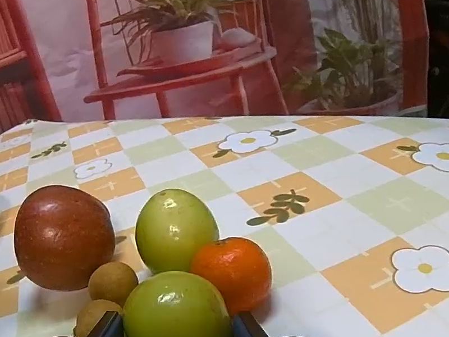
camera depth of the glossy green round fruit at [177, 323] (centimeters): 13.4
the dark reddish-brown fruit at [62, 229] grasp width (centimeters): 5.7
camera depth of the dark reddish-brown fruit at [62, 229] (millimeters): 217
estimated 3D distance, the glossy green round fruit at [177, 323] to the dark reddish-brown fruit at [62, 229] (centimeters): 10.7
